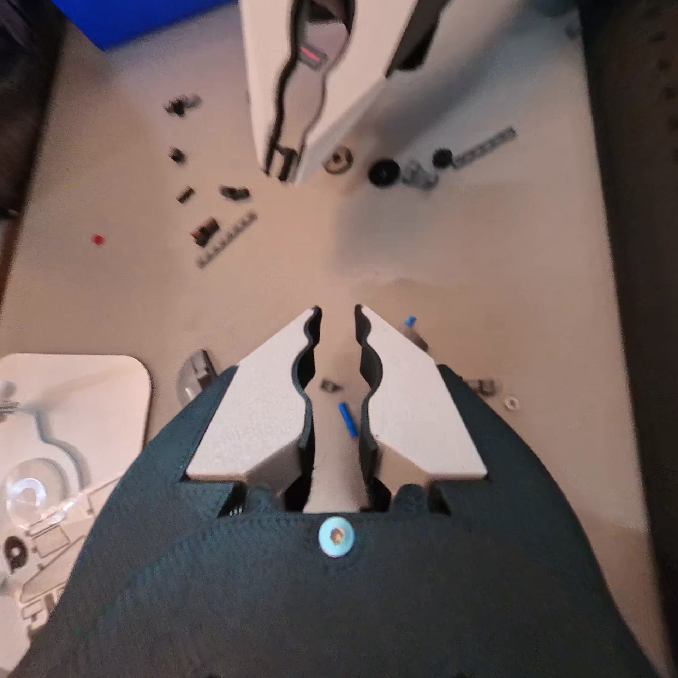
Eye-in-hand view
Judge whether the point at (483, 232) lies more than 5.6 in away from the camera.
yep

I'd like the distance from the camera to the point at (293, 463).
about 7.0 cm

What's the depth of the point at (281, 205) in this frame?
about 23.5 cm

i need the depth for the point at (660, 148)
about 17.0 cm

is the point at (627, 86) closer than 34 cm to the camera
yep

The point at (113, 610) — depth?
about 4.1 cm

